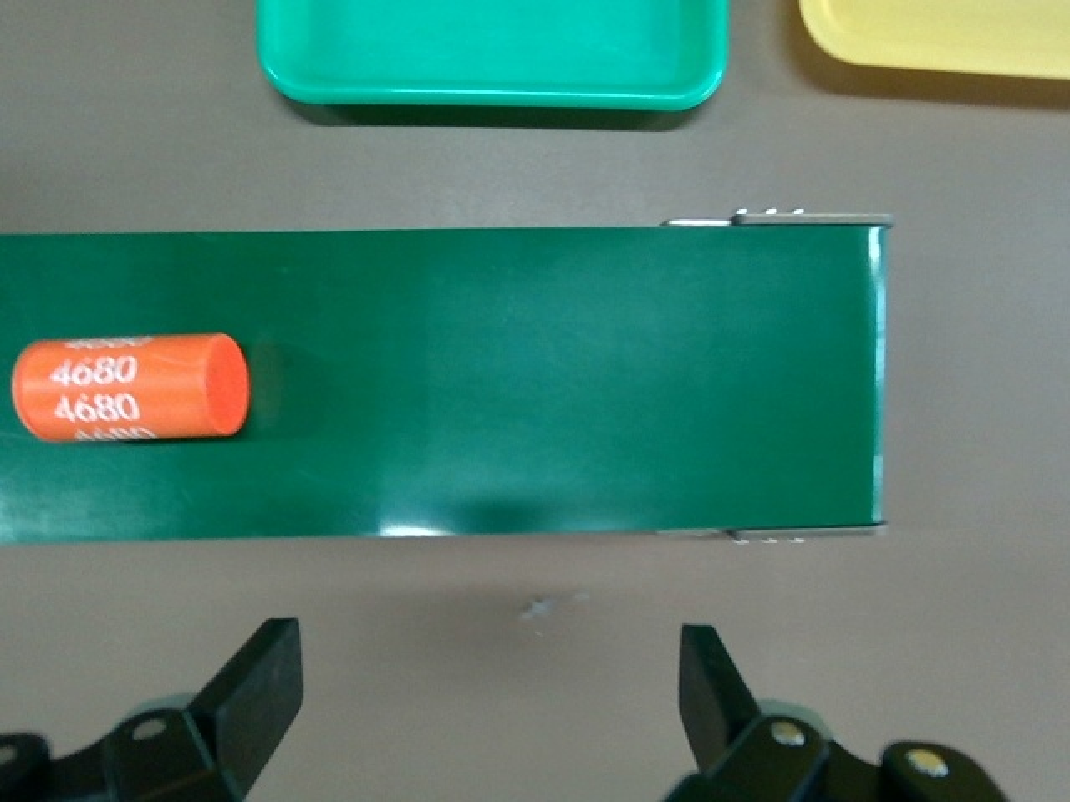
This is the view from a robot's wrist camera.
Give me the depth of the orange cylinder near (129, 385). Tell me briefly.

The distance from the camera to the orange cylinder near (129, 385) is 26.4 cm.

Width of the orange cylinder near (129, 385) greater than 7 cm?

No.

